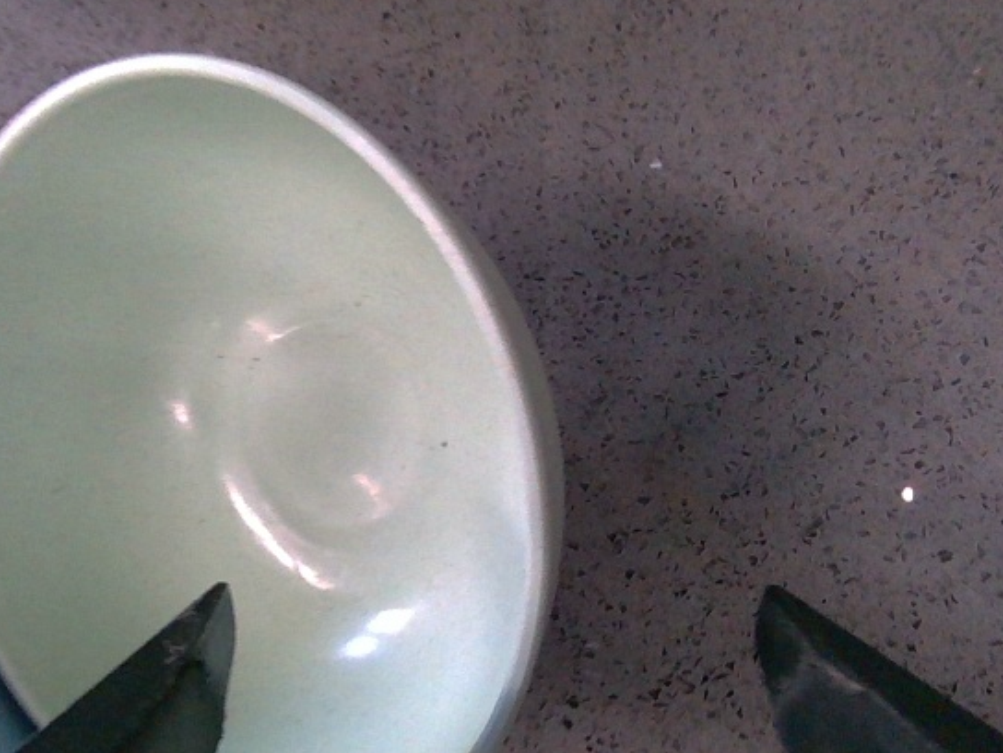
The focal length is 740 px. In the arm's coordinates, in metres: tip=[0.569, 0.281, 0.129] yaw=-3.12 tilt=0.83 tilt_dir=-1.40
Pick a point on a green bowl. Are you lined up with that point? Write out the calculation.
Green bowl: at (222, 355)
Where the gripper would land if lowered straight down: (499, 623)
Error right in the picture: about -0.069 m
Error up in the picture: about 0.065 m
Picture right, in the arm's axes = (cos(yaw), sin(yaw)) = (cos(-3.12), sin(-3.12)) = (-1.000, -0.022)
Picture up, in the arm's axes = (-sin(yaw), cos(yaw)) = (0.022, -1.000)
Move = error right * picture right + error up * picture up = -0.069 * (-1.000, -0.022) + 0.065 * (0.022, -1.000) = (0.070, -0.063) m
Target = tip + move = (0.569, 0.281) + (0.070, -0.063) = (0.639, 0.218) m
Distance to move = sqrt(0.070^2 + (-0.063)^2) = 0.094 m
Lined up (within 0.02 m)? 0.094 >= 0.02, so no
